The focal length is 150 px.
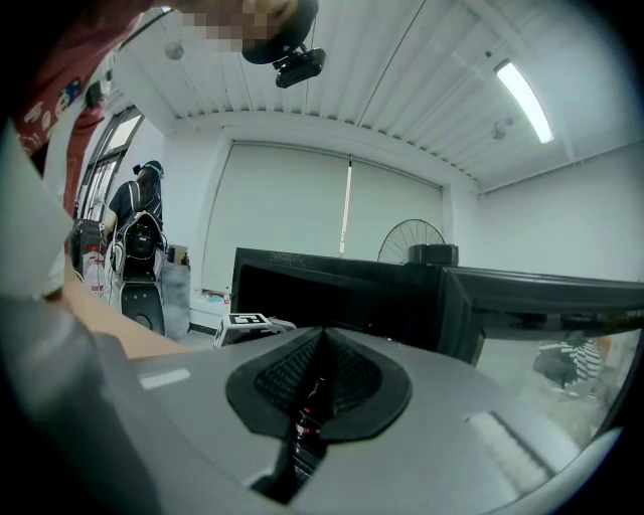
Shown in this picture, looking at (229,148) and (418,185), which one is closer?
(229,148)

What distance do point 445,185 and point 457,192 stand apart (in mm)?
240

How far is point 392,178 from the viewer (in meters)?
2.005

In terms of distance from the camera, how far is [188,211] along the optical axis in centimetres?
144.7

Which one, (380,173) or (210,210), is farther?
(380,173)

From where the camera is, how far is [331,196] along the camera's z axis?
187.6 centimetres

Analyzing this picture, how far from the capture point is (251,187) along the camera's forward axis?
174.1 centimetres

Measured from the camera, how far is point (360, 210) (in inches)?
75.76

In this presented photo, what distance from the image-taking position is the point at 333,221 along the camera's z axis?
1874 mm

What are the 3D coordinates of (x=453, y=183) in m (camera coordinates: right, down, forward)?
(2.180, -1.207, 1.960)

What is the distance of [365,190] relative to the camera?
1939 mm

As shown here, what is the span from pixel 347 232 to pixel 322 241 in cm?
34.3

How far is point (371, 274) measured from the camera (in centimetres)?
14.8

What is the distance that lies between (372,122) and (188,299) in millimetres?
3130

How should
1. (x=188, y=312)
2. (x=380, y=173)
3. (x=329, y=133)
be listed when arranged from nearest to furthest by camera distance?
1. (x=188, y=312)
2. (x=329, y=133)
3. (x=380, y=173)

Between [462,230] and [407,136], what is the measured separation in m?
1.706

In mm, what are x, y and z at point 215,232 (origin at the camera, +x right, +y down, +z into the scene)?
(-1359, -279, 1666)

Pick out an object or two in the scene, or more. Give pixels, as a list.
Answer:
- person (127,199)
- fan (414,241)
